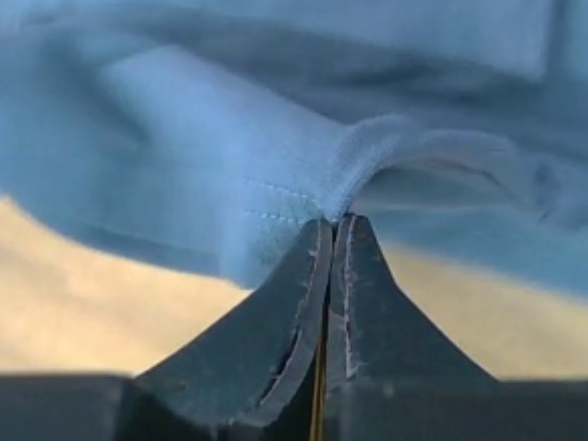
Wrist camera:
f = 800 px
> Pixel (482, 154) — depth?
It's 20.2 centimeters away.
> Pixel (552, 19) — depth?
It's 20.8 centimeters away.
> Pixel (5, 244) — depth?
It's 40.9 centimeters away.
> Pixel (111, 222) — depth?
It's 21.0 centimeters away.
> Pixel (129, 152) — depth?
It's 20.0 centimeters away.
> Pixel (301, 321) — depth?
It's 9.7 centimeters away.
